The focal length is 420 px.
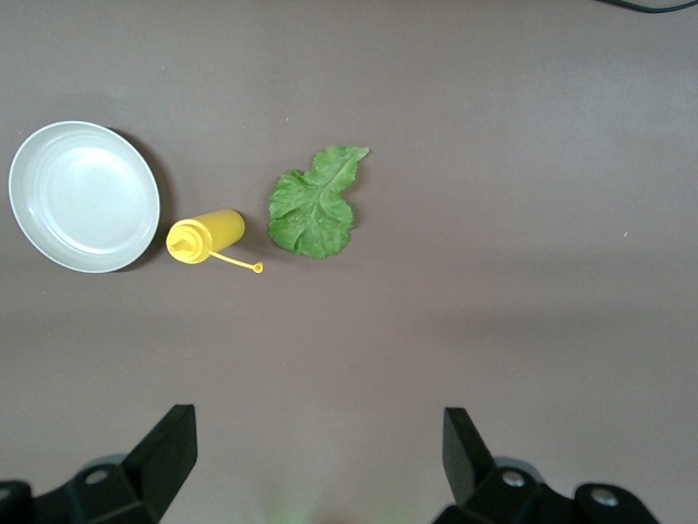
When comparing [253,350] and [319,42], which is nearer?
[319,42]

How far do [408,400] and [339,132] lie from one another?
1.307ft

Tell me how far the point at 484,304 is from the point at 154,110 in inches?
20.42

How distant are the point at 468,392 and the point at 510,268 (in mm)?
197

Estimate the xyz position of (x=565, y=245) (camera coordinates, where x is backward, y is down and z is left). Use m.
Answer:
(-0.578, -0.026, -0.294)

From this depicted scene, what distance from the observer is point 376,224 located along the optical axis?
22.73 inches

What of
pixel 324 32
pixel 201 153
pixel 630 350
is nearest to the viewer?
pixel 324 32

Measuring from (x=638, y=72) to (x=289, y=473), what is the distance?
749 mm

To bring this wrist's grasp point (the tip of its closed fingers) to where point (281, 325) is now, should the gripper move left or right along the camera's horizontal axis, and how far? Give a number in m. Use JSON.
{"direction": "left", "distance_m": 0.090}

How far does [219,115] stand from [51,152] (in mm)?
227

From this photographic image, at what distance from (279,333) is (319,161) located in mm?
252

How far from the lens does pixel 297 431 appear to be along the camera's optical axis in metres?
0.651

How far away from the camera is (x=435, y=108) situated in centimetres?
54.2

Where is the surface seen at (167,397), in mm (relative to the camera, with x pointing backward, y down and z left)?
(-642, 205, 282)

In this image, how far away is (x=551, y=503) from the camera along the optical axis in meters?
0.101

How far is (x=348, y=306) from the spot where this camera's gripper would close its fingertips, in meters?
0.440

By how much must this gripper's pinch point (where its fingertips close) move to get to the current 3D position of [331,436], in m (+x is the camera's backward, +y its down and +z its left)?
(-0.488, 0.207, 0.021)

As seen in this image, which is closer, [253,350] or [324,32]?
[324,32]

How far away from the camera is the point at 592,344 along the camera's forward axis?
60.9 centimetres

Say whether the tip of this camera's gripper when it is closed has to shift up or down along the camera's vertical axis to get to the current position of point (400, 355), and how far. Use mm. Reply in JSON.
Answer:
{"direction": "down", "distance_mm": 74}

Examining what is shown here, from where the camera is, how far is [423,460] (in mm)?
657

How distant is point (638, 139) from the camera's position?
0.545 m

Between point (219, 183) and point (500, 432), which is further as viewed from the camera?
point (500, 432)

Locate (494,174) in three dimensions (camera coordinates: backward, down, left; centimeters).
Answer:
(-55.9, -11.9, -19.0)

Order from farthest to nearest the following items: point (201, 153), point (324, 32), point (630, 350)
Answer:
point (630, 350), point (201, 153), point (324, 32)

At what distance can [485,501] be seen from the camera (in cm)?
9.6

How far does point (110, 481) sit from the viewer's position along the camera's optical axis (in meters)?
0.105
